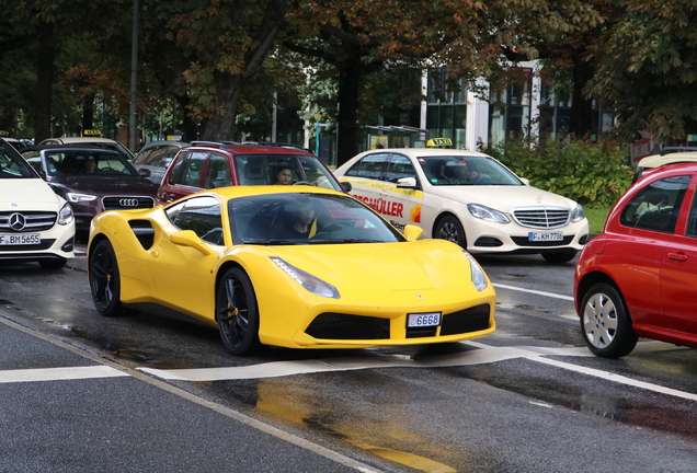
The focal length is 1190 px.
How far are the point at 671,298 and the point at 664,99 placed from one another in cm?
2114

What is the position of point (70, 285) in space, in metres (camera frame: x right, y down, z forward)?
(-3.06, 0.54, 13.16)

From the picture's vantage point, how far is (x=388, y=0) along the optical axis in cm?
3138

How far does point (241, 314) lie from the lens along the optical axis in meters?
8.66

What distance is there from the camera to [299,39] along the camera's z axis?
40.4 metres

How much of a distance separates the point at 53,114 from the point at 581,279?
161 ft

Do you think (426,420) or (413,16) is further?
(413,16)

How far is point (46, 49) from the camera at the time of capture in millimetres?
37781

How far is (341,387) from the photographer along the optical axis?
24.9 ft

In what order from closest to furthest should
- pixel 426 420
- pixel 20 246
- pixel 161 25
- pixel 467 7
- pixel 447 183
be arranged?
pixel 426 420, pixel 20 246, pixel 447 183, pixel 467 7, pixel 161 25

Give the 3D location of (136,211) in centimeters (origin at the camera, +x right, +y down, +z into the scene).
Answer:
(-191, -22, 1079)

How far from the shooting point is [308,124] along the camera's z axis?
76000 millimetres

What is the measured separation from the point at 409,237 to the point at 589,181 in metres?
17.1

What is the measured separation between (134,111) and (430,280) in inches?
1099

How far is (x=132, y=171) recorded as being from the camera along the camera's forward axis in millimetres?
20219

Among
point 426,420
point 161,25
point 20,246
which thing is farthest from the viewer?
point 161,25

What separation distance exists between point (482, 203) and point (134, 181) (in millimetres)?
6313

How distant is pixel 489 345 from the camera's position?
371 inches

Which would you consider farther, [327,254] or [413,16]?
[413,16]

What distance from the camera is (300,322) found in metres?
8.09

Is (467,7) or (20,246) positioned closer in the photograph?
(20,246)

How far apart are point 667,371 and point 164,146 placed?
52.0 feet

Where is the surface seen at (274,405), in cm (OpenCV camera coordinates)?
(-43, 99, 696)
